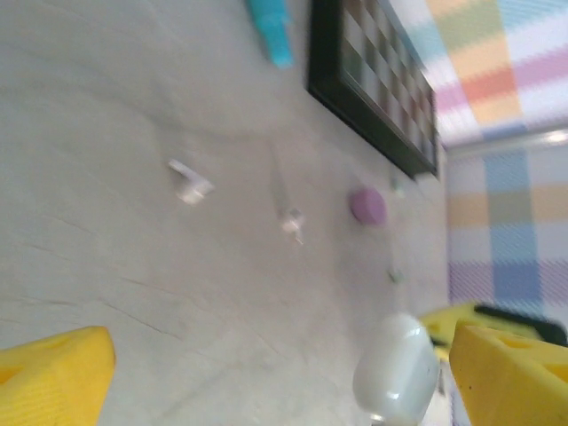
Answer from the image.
Question: Pixel (530, 106) from pixel (208, 260), distance? Answer in cm. Digits only.
Answer: 81.0

Question: closer to camera: pixel (55, 239) or pixel (60, 383)?
Answer: pixel (60, 383)

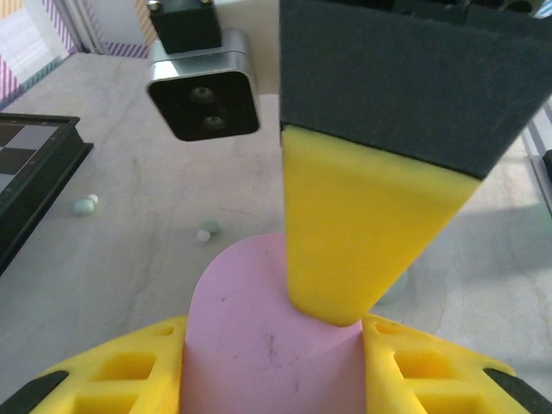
Question: Pixel (410, 318) from pixel (448, 40), distance? Answer in cm. Digits only.
Answer: 27.6

Question: closer to camera: pixel (34, 232) or pixel (410, 318)?
Answer: pixel (410, 318)

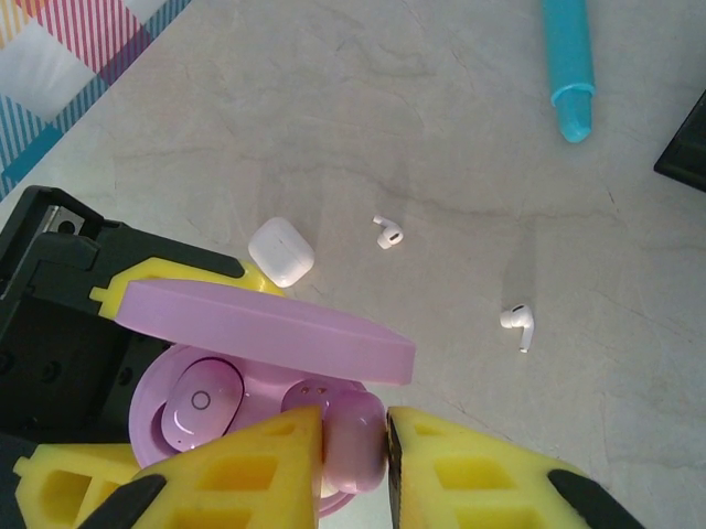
Question: Pixel (694, 204) from pixel (469, 74), distance? Answer in cm. Digits only.
Answer: 20.6

Question: closer to camera: pixel (17, 129) or pixel (588, 158)?
Answer: pixel (588, 158)

